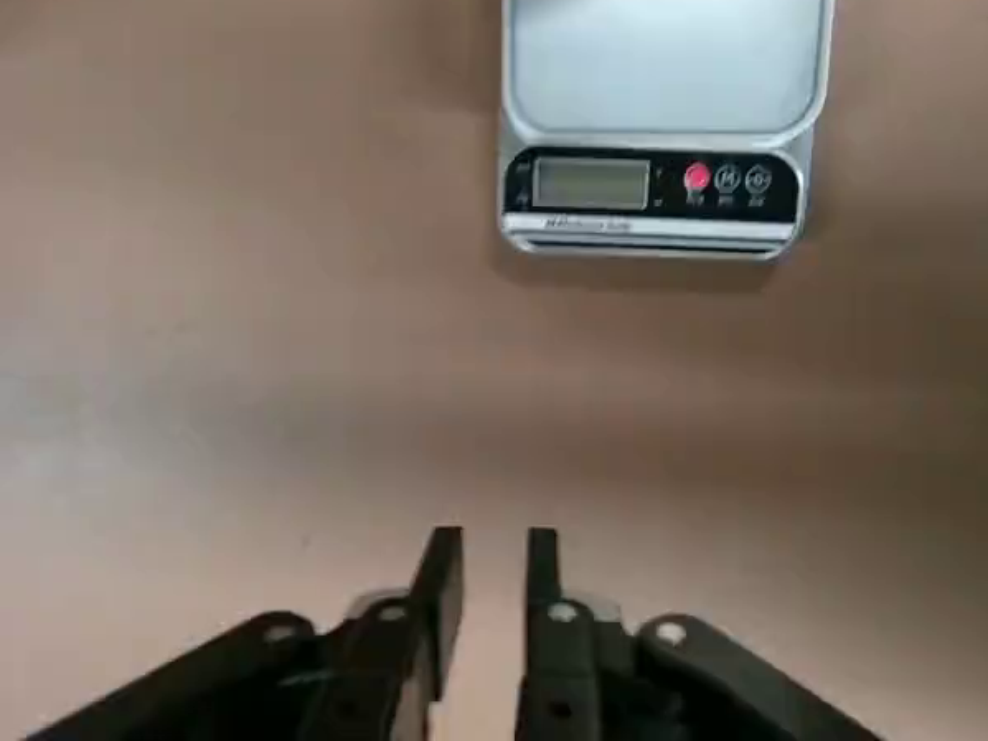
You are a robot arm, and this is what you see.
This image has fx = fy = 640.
Distance the end effector must still advance to draw even with the scale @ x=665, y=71?
=> 151 millimeters
tcp to the red button along the approach axis, how far
=> 168 millimeters
how far sideways is the red button from the tool tip
=> 86 millimeters to the right
how much sideways and how much vertical for the gripper to target the scale
=> 66 millimeters to the right, then 159 millimeters up
